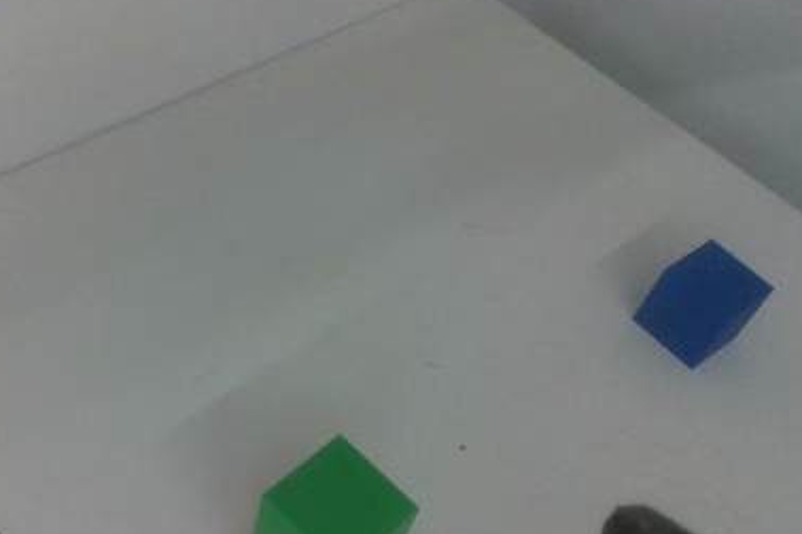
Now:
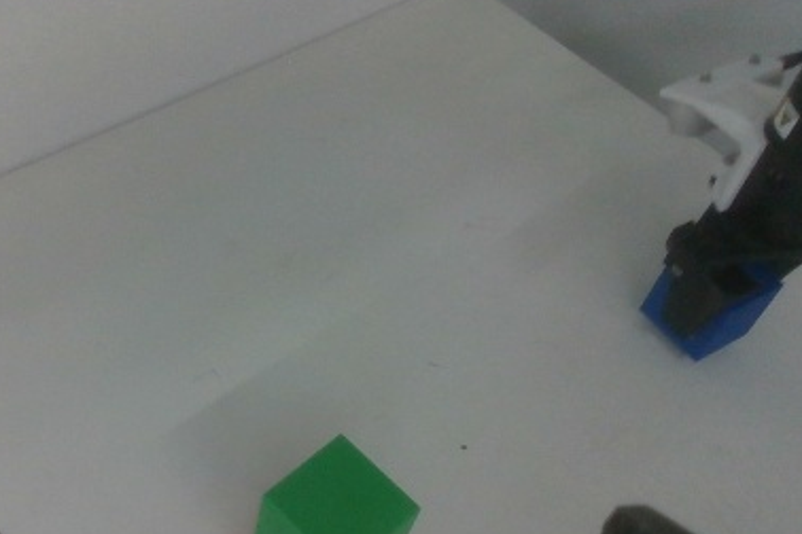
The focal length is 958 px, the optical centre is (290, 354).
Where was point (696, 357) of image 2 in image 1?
[697, 359]
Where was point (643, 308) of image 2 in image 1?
[643, 309]
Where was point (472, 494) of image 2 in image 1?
[471, 495]
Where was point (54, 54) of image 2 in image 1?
[54, 53]
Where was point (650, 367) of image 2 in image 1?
[650, 369]
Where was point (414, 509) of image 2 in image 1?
[413, 509]
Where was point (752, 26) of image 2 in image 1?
[754, 28]
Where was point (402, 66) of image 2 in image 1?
[403, 67]
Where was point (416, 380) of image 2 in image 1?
[416, 381]
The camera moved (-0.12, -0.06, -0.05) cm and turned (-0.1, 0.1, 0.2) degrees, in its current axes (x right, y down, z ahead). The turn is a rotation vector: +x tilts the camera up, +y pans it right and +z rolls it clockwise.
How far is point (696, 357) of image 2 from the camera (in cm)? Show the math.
Match in image 1: (697, 359)
Lens distortion: small
Without the rotation = (697, 359) rotated by (0.1, -0.1, -0.2) degrees = (695, 356)
Disparity in x = 695 - 696 = -1 px, too small to triangulate
Depth by eye: about 62.0 cm
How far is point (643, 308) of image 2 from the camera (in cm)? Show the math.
Match in image 1: (643, 309)
Lens distortion: small
Without the rotation = (643, 309) rotated by (0.1, -0.1, -0.2) degrees = (641, 306)
Disparity in x = 641 - 643 = -2 px, too small to triangulate
Depth by eye: about 64.1 cm
